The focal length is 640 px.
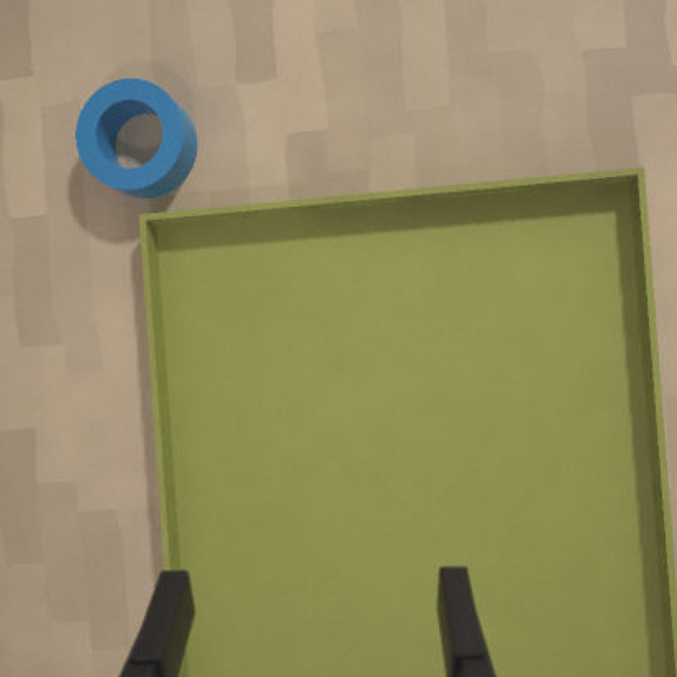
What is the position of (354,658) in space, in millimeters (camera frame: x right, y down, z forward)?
(8, 151, 304)

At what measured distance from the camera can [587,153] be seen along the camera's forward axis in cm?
29.4

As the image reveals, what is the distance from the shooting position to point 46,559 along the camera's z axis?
1.075 ft

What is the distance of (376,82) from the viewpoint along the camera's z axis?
30.7cm

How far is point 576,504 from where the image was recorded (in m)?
0.291

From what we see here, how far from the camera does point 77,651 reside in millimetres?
325

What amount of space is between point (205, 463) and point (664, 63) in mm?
285

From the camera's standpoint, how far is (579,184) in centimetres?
28.8

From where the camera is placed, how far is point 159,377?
30.8 cm

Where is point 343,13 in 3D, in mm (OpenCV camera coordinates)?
(3, -155, 309)

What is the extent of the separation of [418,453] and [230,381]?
0.316ft

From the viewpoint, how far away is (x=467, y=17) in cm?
30.2

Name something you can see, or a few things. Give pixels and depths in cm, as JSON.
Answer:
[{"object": "tray", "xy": [413, 454], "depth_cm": 30.1}]
